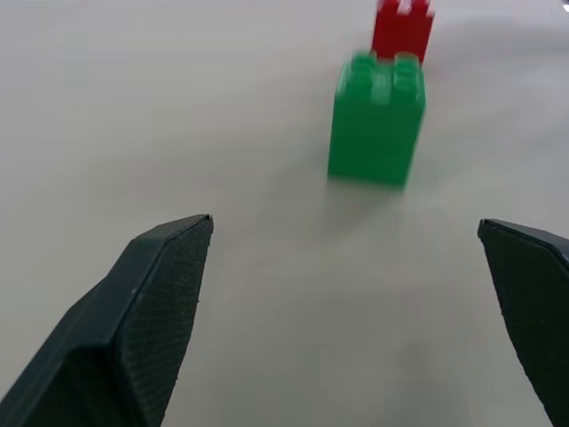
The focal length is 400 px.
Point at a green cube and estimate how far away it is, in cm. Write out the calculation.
Location: (381, 96)
Edges: (334, 109), (420, 123)
Span in pixels = √((420 − 334)² + (123 − 109)²) = 87 px
Real span ≈ 3.4 cm
Depth = focal length × real span / span in pixels = 400 × 3.4 / 87 = 15.6 cm
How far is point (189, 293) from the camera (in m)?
0.084
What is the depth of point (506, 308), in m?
0.088
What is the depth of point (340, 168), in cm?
17.2
